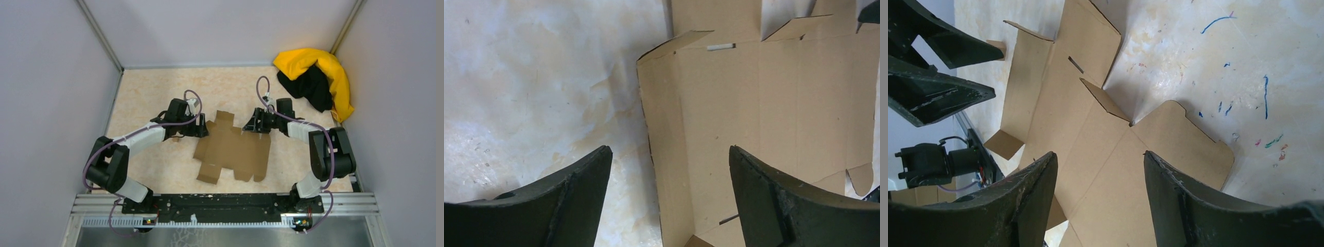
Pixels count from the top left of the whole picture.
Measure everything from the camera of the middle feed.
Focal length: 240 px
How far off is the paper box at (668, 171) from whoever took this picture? The paper box at (668, 171) has a depth from the camera of 19.7 cm.
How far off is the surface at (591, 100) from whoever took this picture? The surface at (591, 100) has a depth from the camera of 17.5 cm.
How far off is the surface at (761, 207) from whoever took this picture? The surface at (761, 207) has a depth from the camera of 9.3 cm.
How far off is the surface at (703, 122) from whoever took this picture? The surface at (703, 122) has a depth from the camera of 21.2 cm.
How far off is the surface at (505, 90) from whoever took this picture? The surface at (505, 90) has a depth from the camera of 15.5 cm.
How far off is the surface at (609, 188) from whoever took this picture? The surface at (609, 188) has a depth from the camera of 19.4 cm.
